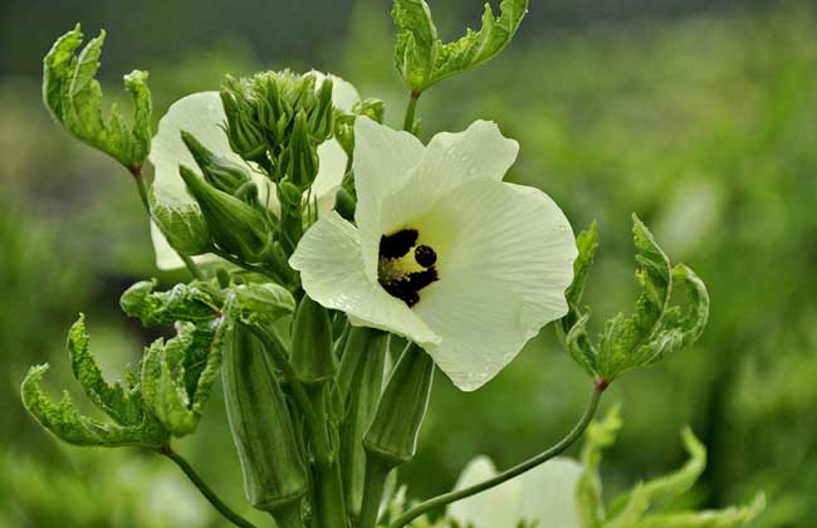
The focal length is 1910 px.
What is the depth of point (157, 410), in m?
0.482
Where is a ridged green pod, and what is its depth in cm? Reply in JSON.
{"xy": [262, 424], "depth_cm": 50.2}
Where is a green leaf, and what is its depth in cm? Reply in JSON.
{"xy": [646, 318], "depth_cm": 50.9}
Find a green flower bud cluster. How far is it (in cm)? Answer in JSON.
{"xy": [279, 122], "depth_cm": 49.3}
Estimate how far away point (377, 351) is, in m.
0.532
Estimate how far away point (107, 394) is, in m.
0.492
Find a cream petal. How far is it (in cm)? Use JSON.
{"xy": [504, 245], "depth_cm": 49.6}
